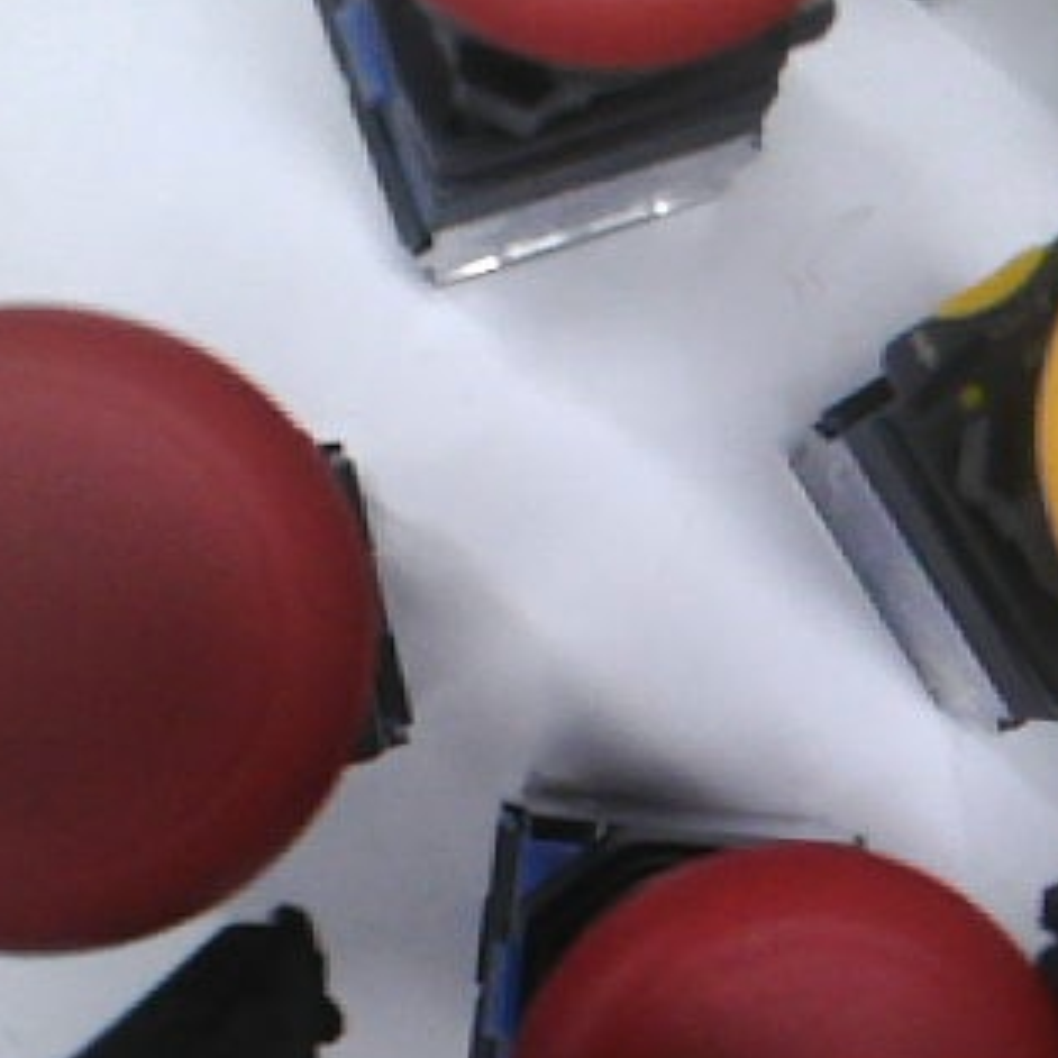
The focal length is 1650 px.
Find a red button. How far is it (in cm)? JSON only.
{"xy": [38, 625], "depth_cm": 9.5}
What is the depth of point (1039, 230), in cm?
18.3
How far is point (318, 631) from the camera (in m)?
0.10
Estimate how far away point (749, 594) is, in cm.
17.8
